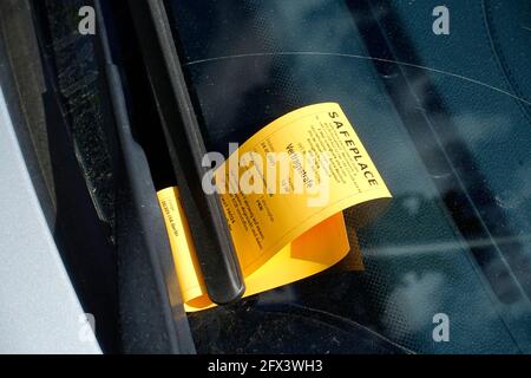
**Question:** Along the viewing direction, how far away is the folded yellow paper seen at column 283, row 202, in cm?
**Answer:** ~65.5 cm

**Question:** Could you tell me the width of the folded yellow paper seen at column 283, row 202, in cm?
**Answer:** ~9.3 cm

